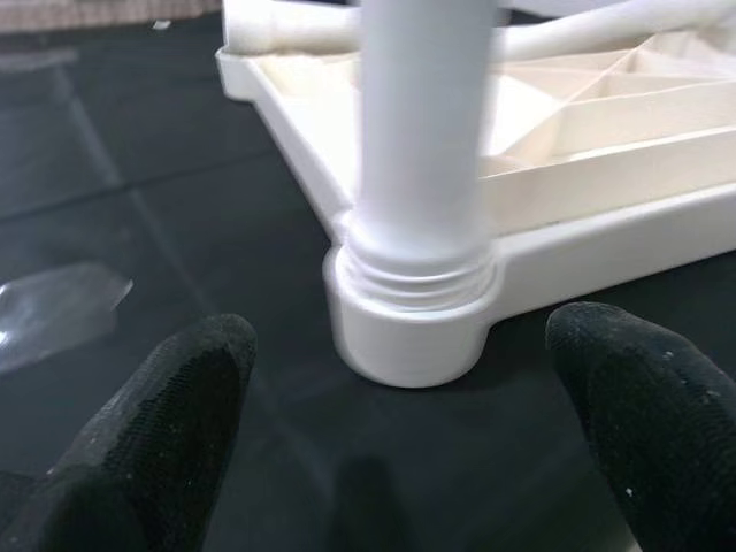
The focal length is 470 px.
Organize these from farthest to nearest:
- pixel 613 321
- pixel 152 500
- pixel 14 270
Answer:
pixel 14 270 > pixel 613 321 > pixel 152 500

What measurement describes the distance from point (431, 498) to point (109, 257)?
18.0 cm

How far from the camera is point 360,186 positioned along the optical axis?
0.133 meters

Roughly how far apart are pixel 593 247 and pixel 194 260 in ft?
0.565

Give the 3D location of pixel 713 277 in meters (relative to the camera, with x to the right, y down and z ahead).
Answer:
(0.154, 0.003, 0.209)

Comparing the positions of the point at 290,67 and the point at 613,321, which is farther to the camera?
the point at 290,67

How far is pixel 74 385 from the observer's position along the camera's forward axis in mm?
159

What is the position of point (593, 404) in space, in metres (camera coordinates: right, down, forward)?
(0.039, 0.023, 0.082)

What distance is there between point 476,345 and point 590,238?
2.42 inches

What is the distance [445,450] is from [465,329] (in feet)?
0.123

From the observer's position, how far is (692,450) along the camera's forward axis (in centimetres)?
6.1

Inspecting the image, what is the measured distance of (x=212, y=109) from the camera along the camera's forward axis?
0.377m

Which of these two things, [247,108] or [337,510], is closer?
[337,510]

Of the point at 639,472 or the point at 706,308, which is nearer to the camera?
the point at 639,472

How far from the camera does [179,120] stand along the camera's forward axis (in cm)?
35.8

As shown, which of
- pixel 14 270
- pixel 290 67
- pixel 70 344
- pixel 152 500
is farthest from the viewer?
pixel 290 67

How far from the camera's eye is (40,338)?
0.576 feet

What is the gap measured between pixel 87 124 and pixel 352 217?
1.011ft

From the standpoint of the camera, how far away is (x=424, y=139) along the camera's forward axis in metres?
0.115

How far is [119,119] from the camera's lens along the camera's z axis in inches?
14.11

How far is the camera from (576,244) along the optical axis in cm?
17.1

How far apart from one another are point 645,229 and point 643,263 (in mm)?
20

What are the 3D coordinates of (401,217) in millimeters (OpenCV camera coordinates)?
(8, -15, 129)
